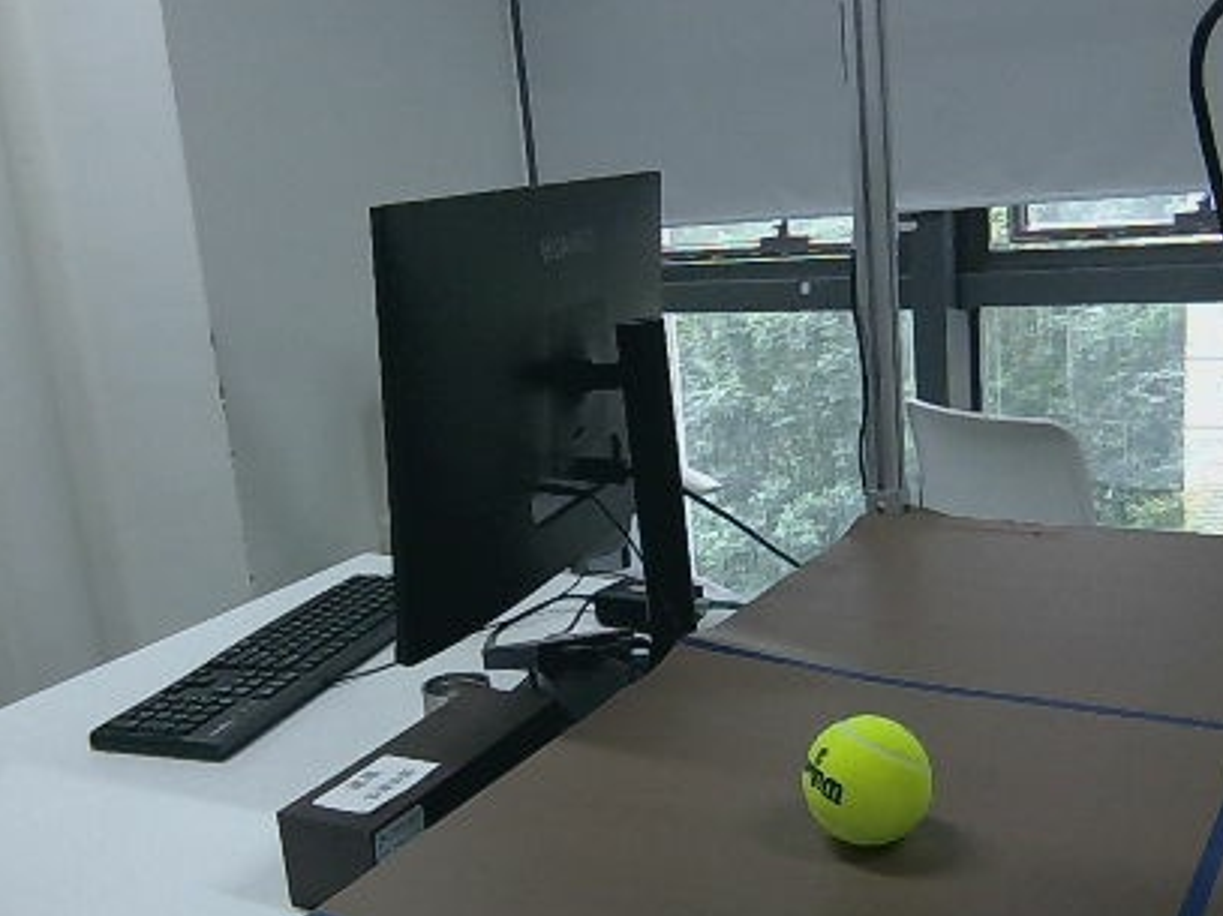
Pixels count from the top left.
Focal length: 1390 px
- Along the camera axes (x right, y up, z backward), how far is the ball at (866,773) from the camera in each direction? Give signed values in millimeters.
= (130, -141, -723)
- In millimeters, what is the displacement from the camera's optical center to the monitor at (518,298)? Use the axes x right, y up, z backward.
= (-75, 156, -1067)
